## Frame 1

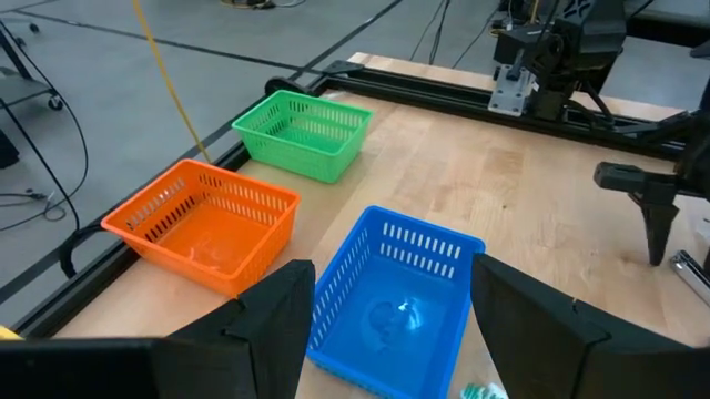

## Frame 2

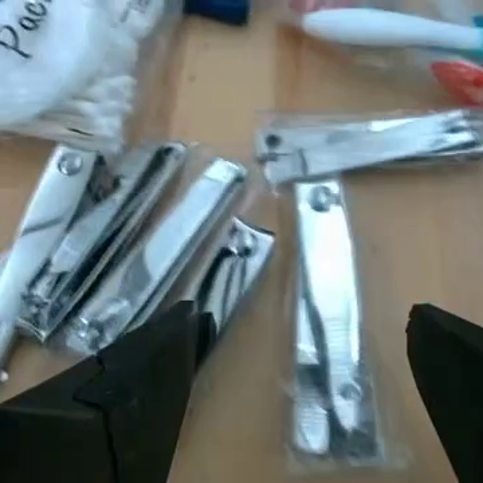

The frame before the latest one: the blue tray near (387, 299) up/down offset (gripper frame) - down by 6 inches
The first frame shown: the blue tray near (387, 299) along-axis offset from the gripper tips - 7 inches
